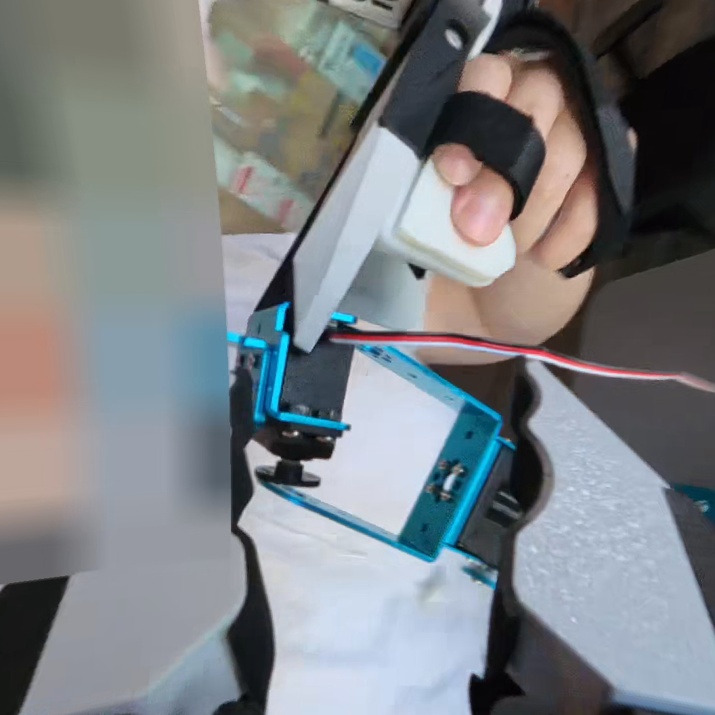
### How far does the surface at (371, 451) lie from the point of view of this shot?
Roughly 202mm.

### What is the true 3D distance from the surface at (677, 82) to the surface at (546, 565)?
Roughly 1811mm.

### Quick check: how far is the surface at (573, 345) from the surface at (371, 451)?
Roughly 420mm.

